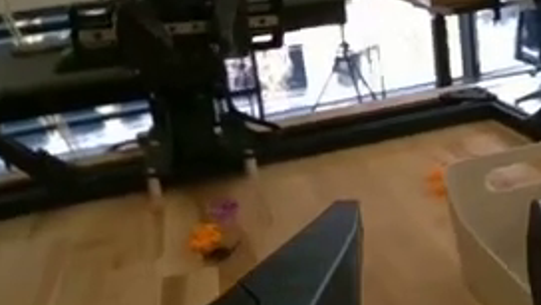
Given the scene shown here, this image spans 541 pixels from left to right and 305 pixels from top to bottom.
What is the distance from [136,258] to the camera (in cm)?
60.1

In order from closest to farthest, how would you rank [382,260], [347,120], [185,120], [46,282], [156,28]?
1. [382,260]
2. [156,28]
3. [46,282]
4. [185,120]
5. [347,120]

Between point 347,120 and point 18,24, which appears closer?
point 347,120

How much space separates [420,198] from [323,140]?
0.667 ft

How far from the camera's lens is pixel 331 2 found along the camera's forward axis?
3.756ft

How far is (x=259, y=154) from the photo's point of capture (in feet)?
2.540

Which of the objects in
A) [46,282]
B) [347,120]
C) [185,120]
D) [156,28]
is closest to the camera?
[156,28]

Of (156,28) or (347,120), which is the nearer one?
(156,28)

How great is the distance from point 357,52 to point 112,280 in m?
2.899

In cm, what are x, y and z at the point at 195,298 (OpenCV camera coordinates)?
(-5.3, 11.0, 51.7)

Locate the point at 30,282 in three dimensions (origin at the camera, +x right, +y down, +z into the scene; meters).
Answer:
(-0.198, 0.108, 0.599)

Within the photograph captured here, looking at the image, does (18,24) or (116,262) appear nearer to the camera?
(116,262)

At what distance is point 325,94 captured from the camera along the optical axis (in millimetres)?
3379

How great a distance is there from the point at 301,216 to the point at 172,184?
0.648ft

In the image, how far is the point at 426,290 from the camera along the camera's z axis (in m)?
0.462

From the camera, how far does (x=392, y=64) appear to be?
3373 millimetres

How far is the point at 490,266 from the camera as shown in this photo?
1.265ft

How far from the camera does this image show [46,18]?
2.530 metres

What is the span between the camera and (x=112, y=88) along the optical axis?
1.151 metres

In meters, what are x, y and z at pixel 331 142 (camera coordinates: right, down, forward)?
(0.076, -0.012, 0.787)

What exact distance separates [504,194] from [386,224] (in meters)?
0.129

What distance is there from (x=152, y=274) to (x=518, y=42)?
9.676 feet

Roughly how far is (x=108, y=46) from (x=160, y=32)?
2.04 inches
